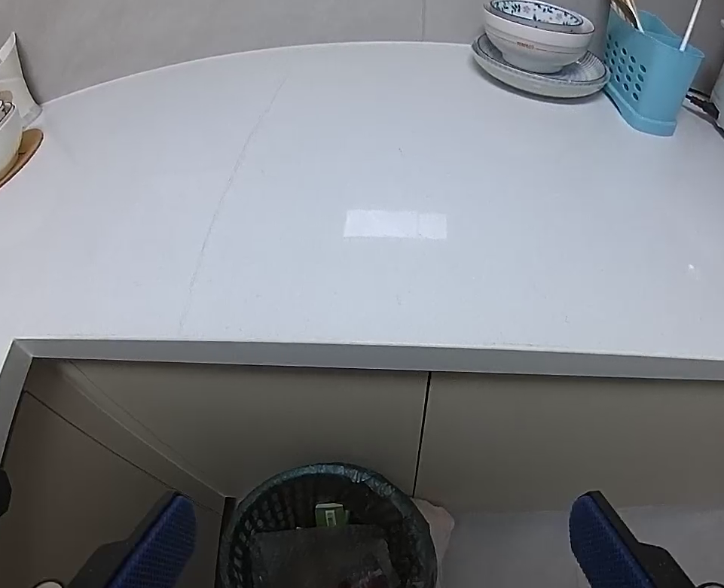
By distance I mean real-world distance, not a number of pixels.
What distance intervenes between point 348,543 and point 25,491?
1.621 ft

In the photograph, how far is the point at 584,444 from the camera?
1.679 ft

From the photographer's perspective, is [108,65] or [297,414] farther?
[108,65]

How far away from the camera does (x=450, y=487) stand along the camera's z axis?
0.719m

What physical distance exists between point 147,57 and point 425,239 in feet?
2.102

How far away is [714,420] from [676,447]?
0.351 feet

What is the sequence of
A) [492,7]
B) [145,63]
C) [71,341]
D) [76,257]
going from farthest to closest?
[145,63], [492,7], [76,257], [71,341]

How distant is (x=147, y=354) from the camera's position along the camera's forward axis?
370 mm

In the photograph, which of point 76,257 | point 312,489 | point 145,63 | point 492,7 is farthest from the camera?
point 145,63

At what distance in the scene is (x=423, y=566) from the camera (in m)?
0.501

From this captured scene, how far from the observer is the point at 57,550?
1.351 ft

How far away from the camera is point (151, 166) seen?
0.501 m

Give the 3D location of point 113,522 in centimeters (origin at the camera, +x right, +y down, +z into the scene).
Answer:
(-36.7, 31.1, 54.1)

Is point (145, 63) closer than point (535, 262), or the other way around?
point (535, 262)

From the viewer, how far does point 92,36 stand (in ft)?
2.056

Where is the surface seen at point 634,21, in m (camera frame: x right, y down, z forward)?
(0.324, -0.358, 0.432)

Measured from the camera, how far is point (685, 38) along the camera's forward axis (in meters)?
0.428

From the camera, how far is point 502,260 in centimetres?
37.3

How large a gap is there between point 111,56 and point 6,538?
0.758 metres

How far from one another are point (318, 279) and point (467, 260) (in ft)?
0.399

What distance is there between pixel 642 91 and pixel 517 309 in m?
0.382

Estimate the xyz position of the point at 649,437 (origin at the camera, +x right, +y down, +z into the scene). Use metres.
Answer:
(0.361, 0.169, 0.482)

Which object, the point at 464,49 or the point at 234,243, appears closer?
the point at 234,243
